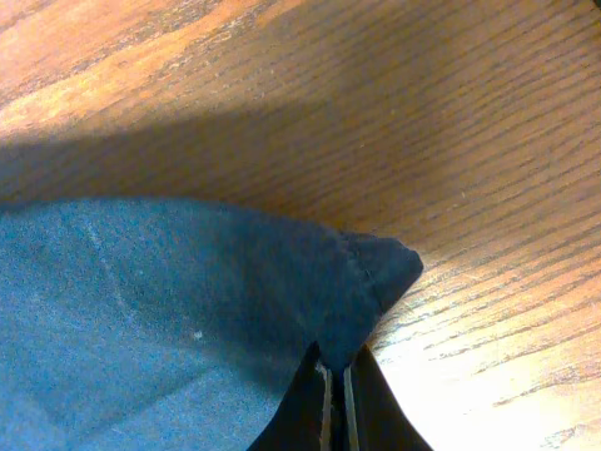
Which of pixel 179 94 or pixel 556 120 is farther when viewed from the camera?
pixel 179 94

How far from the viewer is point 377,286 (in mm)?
140

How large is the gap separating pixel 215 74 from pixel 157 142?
35 mm

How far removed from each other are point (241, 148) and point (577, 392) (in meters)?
0.152

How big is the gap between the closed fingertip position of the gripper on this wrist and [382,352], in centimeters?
6.3

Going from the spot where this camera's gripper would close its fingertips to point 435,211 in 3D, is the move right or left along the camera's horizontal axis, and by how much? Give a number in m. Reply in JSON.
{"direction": "right", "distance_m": 0.040}

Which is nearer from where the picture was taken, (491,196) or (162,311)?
(491,196)

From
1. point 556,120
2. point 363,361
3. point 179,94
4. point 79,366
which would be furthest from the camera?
point 79,366

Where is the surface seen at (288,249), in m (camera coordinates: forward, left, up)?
(0.152, 0.004, -0.009)

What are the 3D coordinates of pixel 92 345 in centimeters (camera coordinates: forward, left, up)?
(17.7, 8.7, -5.0)

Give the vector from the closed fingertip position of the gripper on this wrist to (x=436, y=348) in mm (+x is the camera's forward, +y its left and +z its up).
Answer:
(52, -42, -11)

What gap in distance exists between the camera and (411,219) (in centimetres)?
14.4

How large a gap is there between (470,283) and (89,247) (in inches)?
5.88

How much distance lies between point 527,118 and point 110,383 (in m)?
0.195

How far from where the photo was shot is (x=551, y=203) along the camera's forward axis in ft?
0.436

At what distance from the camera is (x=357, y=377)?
7.5 cm

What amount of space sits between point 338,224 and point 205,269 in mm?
55

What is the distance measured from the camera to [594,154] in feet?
0.422

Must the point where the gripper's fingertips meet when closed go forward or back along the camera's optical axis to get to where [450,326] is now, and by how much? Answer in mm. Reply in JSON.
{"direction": "forward", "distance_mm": 50}

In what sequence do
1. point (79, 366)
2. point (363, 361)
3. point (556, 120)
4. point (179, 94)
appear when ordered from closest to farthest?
point (363, 361) < point (556, 120) < point (179, 94) < point (79, 366)

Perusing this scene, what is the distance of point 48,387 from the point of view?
18.7cm

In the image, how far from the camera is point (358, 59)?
14.3 centimetres

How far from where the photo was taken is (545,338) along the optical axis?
0.137 meters

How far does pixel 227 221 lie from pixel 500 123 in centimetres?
10.5

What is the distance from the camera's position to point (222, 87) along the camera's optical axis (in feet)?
0.511

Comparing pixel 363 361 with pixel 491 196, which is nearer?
pixel 363 361

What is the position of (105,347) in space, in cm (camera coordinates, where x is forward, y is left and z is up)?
(17.6, 8.1, -5.1)
